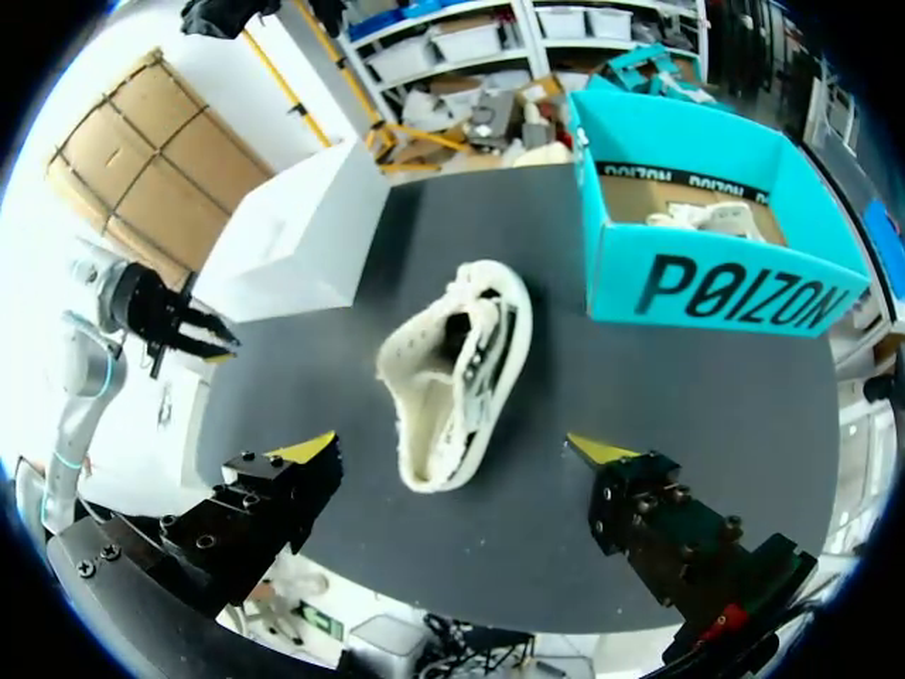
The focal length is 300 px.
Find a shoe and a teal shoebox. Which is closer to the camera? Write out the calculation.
Shoe: at (460, 362), depth ~ 24.0 cm
Teal shoebox: at (707, 269), depth ~ 18.3 cm
Comparison: 18.3 < 24.0
Closer: teal shoebox
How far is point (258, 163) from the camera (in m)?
1.15
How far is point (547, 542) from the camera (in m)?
0.24
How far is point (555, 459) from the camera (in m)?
0.27
